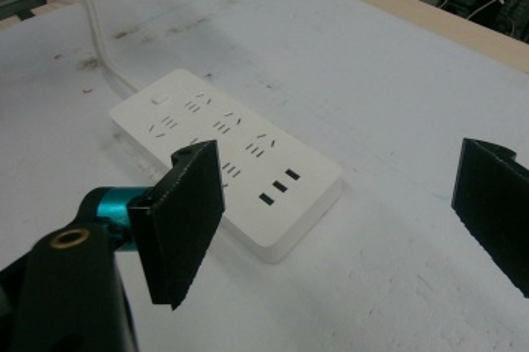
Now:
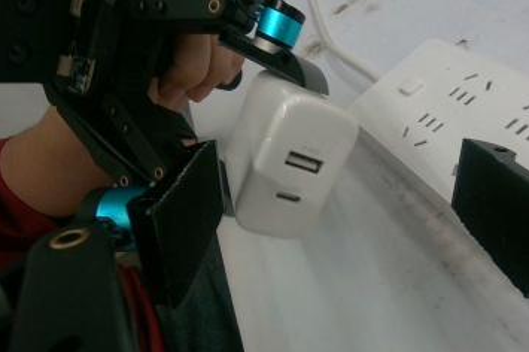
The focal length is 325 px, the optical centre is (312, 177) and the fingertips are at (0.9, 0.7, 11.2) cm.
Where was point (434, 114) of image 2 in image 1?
[171, 117]
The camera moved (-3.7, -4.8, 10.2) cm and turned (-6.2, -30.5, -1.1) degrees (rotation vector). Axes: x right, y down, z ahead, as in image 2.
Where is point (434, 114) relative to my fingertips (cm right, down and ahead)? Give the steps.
Match in image 1: (171, 117)
Lens distortion: small
With the camera's turn undone = (171, 117) rotated by (6.2, 30.5, 1.1) degrees = (353, 84)
Shift in x = 353 - 434 = -81 px
Pixels from centre = 353 - 312 = 41 px
Depth = (focal length × move right - pixels from centre × move ahead) / shift = (325 × (-3.7) - 41 × 10.2) / (-81) = (-1202.5 - 418.2) / (-81) = -1620.7 / (-81) = 20.0 cm
Right of the camera = (x - centre x) × depth / focal length = (434 - 312) × 20.0 / 325 = 7.5 cm
Down from the camera = (y - centre y) × depth / focal length = (114 - 177) × 20.0 / 325 = -3.9 cm
From the fingertips = (right, down, depth) - fingertips = (7.5, -3.9, 20.0) - (0.9, 0.7, 11.2) = (6.6, -4.6, 8.8) cm
Between the fingers? no
